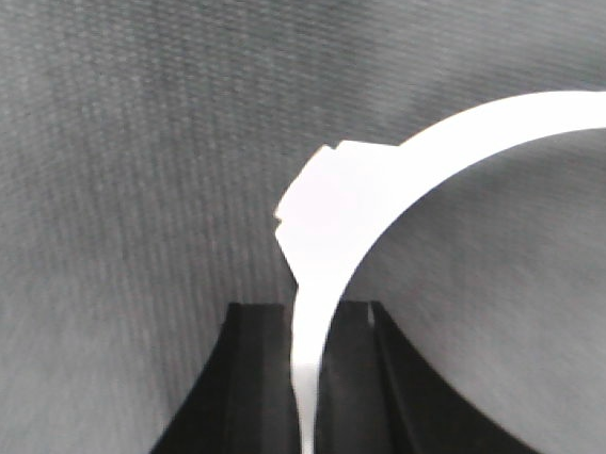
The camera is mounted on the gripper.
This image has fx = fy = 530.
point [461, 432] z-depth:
7 centimetres
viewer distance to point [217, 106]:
12 centimetres
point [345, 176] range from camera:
10 centimetres
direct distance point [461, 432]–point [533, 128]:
6 centimetres
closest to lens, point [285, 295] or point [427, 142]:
Point [427, 142]
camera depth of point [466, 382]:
13 centimetres
